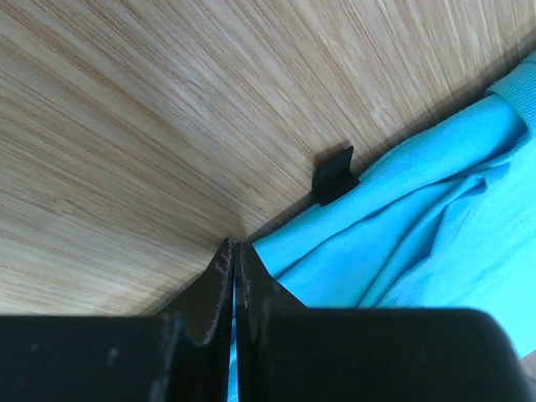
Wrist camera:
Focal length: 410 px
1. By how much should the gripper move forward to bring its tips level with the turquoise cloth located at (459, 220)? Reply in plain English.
The remaining forward travel before the fingers are even with the turquoise cloth is 2.6cm.
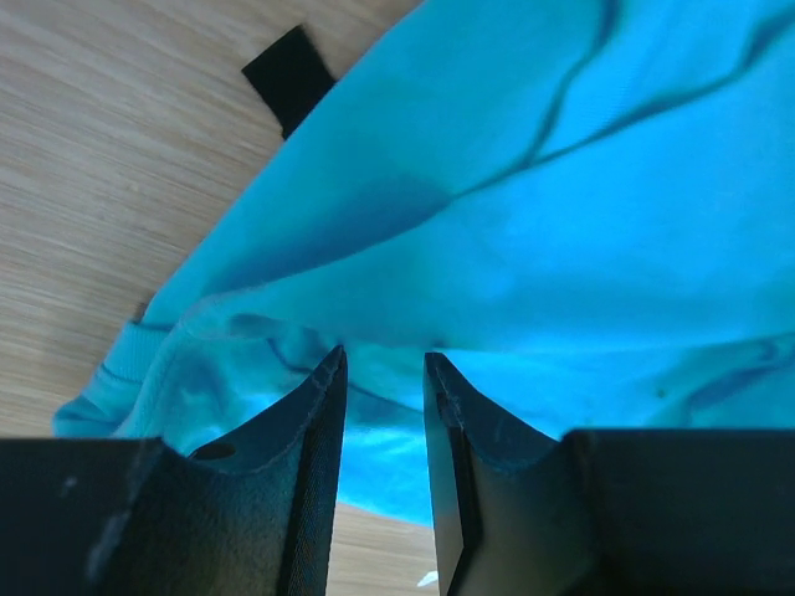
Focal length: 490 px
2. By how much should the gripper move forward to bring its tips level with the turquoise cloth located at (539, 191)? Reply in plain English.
The remaining forward travel before the fingers are even with the turquoise cloth is 2.4cm.
